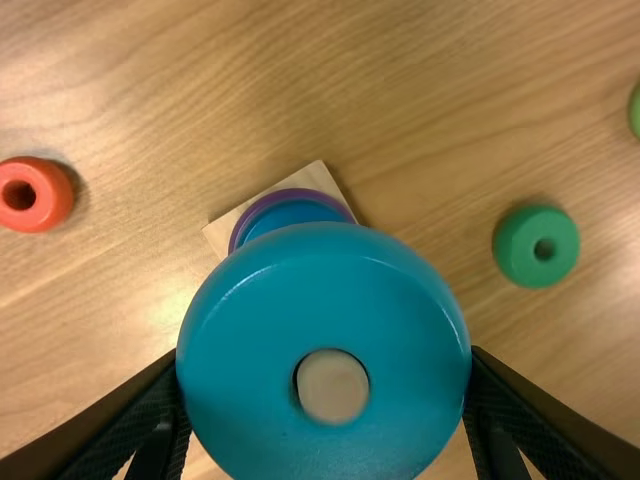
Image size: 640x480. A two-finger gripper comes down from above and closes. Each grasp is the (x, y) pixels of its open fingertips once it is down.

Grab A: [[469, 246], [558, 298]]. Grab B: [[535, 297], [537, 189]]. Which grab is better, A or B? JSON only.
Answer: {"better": "B", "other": "slips"}

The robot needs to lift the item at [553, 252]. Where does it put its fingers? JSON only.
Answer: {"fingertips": [[512, 298], [545, 191]]}

